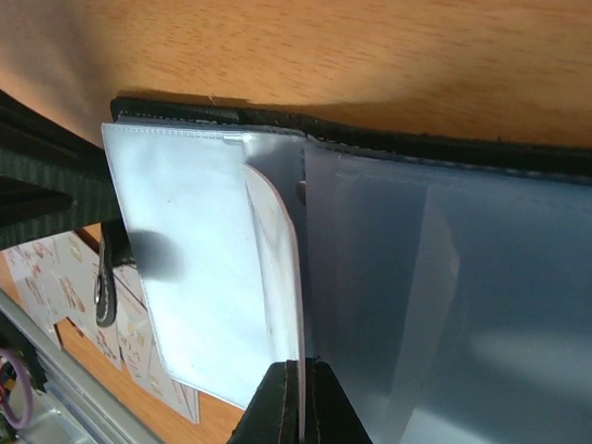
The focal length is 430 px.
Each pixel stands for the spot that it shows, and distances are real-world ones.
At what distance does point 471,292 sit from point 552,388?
0.02 m

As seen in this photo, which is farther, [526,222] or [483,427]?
[483,427]

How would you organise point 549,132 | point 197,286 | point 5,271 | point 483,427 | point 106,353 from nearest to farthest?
point 549,132
point 483,427
point 197,286
point 106,353
point 5,271

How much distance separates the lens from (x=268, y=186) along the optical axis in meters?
0.10

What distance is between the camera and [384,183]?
0.08m

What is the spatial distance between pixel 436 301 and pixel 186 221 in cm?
7.2

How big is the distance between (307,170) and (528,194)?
43 millimetres

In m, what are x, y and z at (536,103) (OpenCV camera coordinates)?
(0.036, -0.018, 0.063)

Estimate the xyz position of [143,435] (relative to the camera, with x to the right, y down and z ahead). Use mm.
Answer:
(-106, 149, 291)

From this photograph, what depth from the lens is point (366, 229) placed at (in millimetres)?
85

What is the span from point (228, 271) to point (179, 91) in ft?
0.16

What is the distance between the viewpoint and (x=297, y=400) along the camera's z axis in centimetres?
7.5

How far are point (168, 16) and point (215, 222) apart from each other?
5.2 cm

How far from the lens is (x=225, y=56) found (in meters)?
0.10

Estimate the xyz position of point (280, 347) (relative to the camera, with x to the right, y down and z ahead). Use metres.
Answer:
(-0.004, 0.034, 0.116)

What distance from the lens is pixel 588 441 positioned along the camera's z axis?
74 millimetres

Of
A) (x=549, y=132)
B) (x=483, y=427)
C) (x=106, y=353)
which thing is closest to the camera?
(x=549, y=132)

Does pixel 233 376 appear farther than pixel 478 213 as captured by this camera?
Yes

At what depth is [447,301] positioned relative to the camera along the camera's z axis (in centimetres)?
8.0

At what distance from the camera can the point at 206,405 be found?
0.19 meters

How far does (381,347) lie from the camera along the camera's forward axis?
0.10 m

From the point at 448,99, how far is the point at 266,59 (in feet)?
0.13

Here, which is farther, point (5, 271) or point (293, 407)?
point (5, 271)
